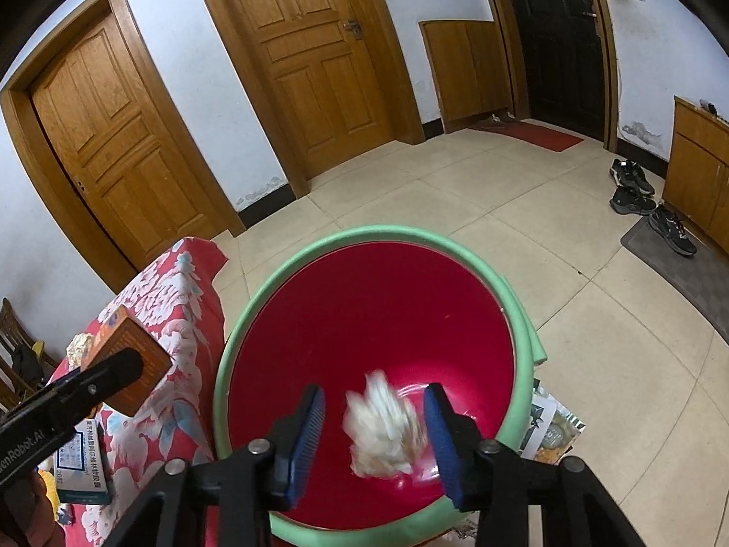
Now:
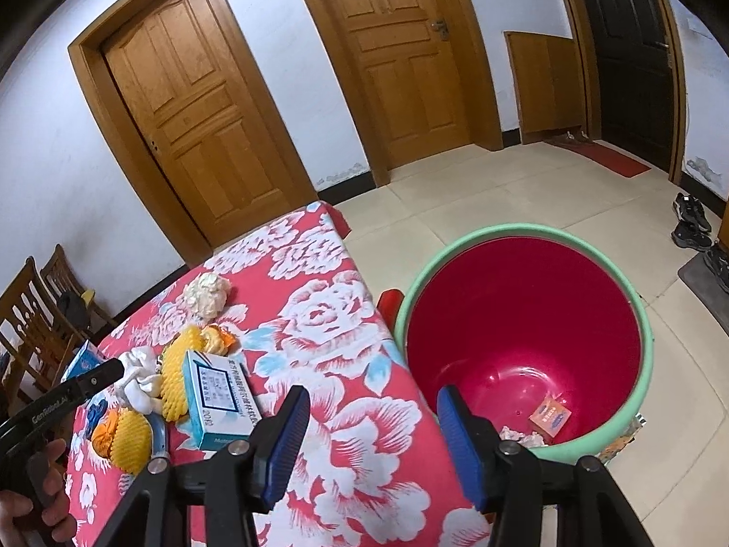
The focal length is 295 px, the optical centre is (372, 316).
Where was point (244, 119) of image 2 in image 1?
[161, 148]
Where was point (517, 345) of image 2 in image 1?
[405, 361]
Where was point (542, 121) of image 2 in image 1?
[465, 108]
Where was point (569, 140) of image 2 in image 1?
[495, 123]
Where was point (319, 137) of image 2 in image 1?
[234, 156]
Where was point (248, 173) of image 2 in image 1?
[171, 201]
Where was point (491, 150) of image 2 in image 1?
[412, 143]
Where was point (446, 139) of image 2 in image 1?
[366, 139]
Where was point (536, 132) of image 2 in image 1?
[459, 119]
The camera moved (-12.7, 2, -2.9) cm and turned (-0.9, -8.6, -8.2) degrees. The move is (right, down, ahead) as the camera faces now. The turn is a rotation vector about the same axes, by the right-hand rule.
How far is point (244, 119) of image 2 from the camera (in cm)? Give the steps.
Match in image 1: (161, 148)
Lens distortion: too large to triangulate
Estimated depth ≈ 135.4 cm
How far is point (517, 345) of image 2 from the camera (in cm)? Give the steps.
Match in image 1: (405, 361)
Lens distortion: too large to triangulate
Estimated depth ≈ 40.3 cm
